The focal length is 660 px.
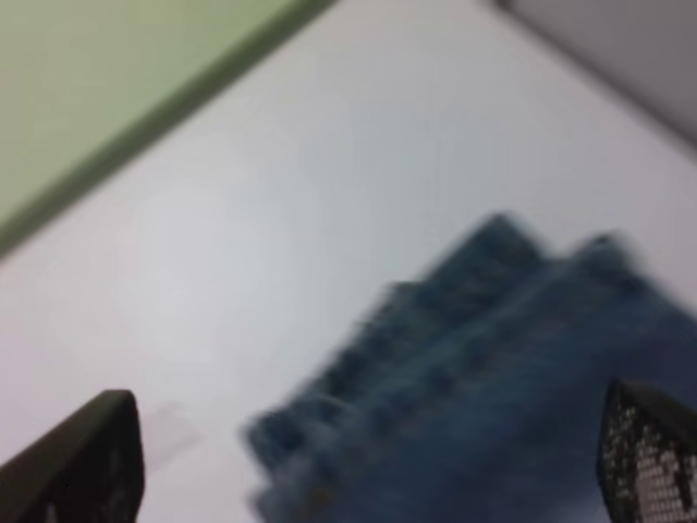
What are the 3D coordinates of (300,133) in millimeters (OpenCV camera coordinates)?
(-27, -68, 348)

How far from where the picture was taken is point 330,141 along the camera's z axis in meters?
0.346

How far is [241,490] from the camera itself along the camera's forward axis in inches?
10.93

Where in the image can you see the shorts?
(490, 369)

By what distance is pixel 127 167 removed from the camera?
34.3cm

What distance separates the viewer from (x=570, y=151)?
340 millimetres

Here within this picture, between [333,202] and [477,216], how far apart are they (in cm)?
7.2

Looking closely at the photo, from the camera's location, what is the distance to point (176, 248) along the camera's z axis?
1.057 feet

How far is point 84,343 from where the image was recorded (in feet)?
0.994

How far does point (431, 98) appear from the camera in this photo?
0.355 meters

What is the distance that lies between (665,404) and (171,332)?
9.36 inches

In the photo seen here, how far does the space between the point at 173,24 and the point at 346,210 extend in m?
0.149

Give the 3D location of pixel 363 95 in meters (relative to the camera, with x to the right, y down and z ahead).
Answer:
(0.007, -0.090, 0.357)

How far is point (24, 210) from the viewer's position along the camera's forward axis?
1.093 feet

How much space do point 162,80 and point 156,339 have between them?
0.147 m
